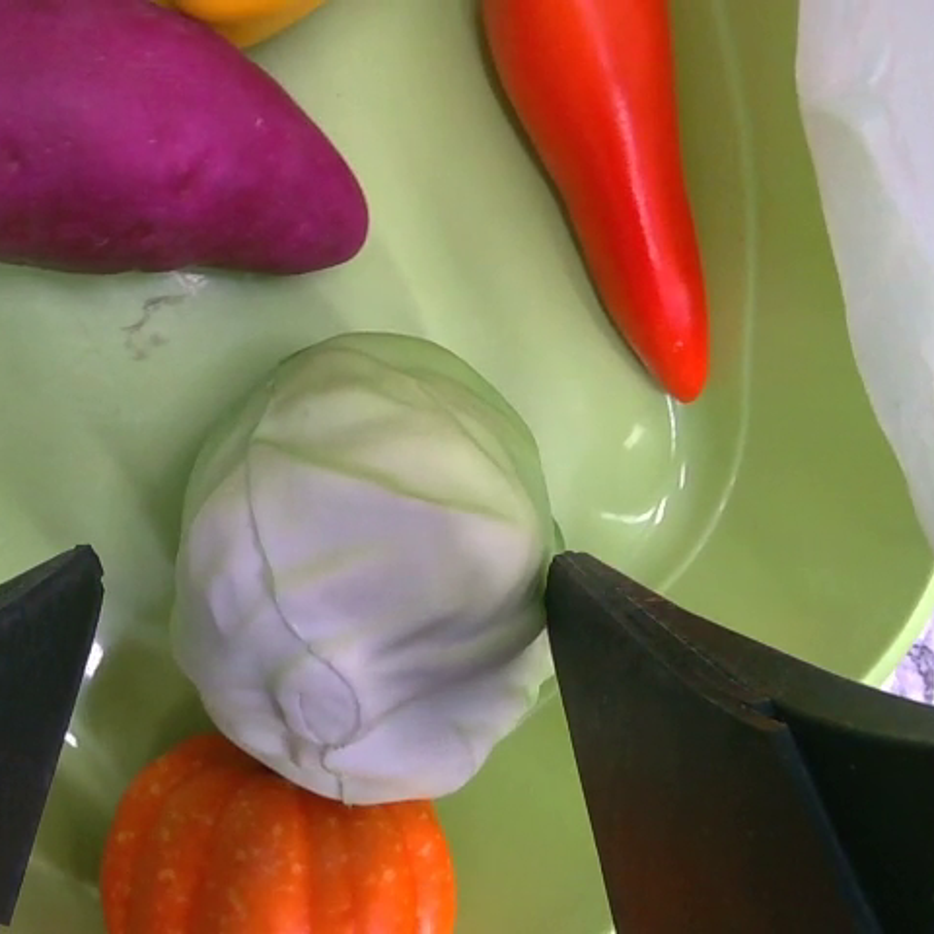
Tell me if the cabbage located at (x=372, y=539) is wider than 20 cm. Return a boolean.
False

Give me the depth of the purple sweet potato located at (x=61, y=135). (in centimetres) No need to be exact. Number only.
13

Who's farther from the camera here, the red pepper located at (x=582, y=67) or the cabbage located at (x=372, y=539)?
red pepper

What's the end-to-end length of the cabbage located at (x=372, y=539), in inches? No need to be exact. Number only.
4

